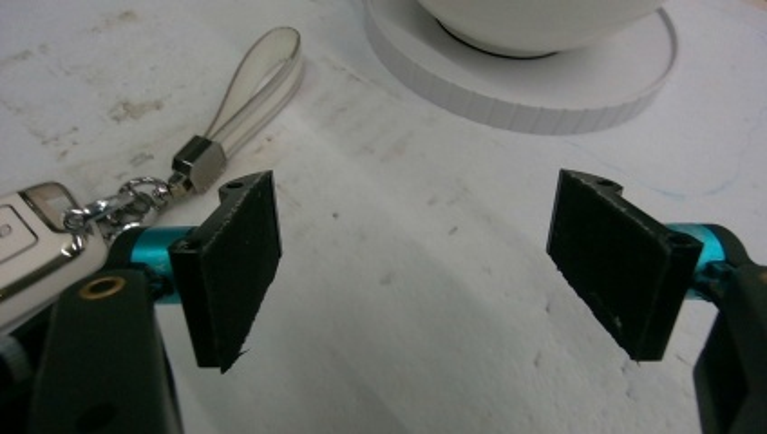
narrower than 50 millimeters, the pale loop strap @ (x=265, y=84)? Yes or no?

yes

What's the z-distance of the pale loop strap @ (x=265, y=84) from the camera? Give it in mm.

I'd say 163 millimeters.

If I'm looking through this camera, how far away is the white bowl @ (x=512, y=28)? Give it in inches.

Looks like 6 inches.

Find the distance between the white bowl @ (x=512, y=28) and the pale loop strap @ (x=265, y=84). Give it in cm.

Around 10 centimeters.

